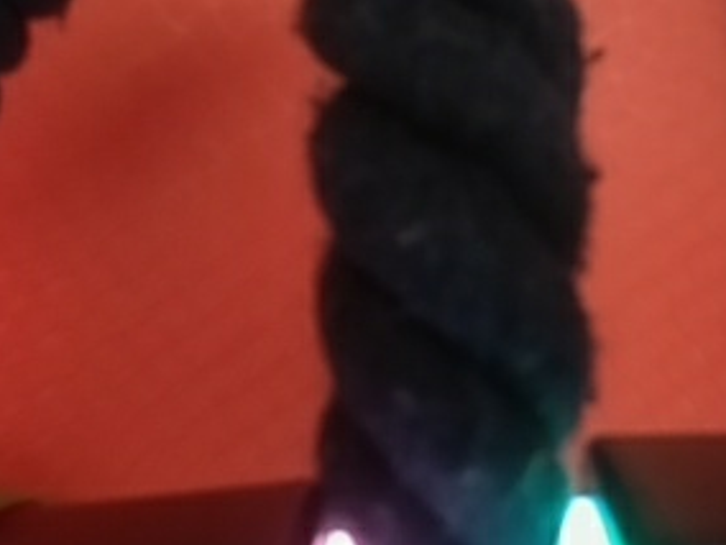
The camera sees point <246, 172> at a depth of 0.180 m.
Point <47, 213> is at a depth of 0.182 m.
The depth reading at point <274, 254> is 0.184 m.
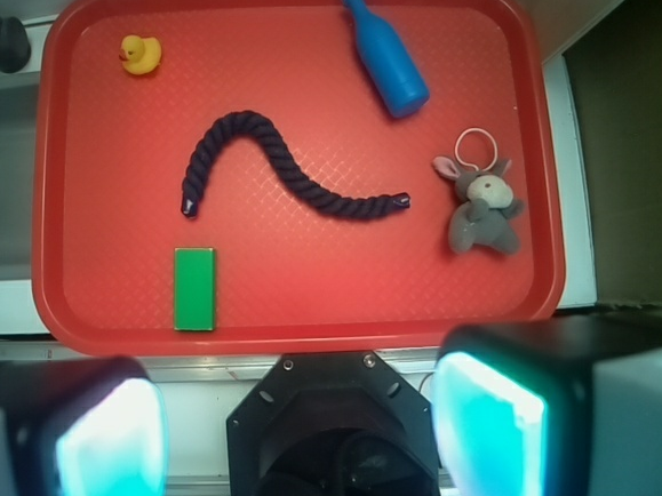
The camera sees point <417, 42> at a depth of 0.320 m.
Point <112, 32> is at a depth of 0.293 m.
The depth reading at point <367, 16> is 0.290 m.
